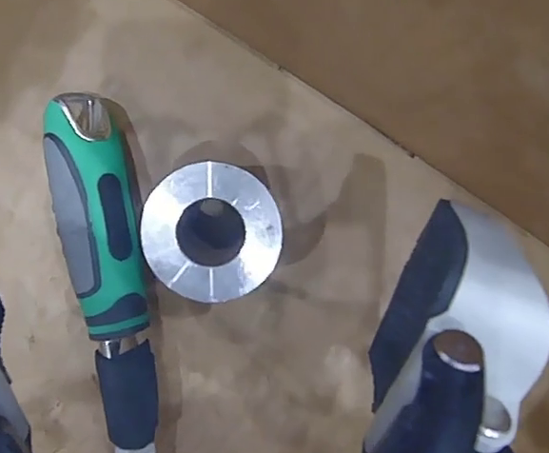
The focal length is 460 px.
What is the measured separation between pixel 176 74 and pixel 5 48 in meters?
0.07

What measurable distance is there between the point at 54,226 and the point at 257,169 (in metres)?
0.08

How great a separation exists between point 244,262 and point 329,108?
7.4cm

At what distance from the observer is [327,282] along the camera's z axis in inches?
7.06

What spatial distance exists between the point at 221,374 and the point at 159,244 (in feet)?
0.25

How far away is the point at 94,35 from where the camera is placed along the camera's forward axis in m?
0.17

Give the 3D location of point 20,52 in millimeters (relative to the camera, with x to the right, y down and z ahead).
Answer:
(-102, -67, 166)

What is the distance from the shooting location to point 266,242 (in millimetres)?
129

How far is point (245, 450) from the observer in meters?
0.19

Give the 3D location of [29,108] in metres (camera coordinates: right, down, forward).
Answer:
(-0.098, -0.045, 0.169)

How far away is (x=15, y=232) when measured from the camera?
0.574 ft

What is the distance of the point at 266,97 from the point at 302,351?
0.10m

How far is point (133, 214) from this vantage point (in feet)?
0.51

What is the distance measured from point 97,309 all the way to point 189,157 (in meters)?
0.06

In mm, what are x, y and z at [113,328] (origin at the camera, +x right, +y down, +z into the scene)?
(-55, 36, 151)

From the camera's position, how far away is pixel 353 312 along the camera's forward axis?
7.12 inches

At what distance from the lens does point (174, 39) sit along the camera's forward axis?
6.58 inches

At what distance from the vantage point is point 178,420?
7.23 inches
